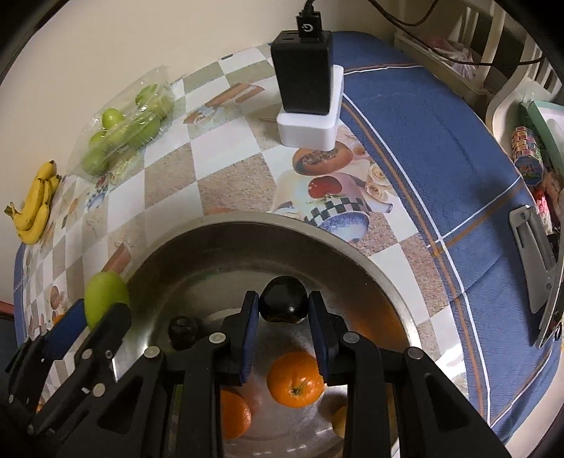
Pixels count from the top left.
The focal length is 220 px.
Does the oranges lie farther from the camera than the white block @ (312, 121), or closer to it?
Closer.

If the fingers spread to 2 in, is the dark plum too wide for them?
No.

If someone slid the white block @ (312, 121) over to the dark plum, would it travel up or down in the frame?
Down.

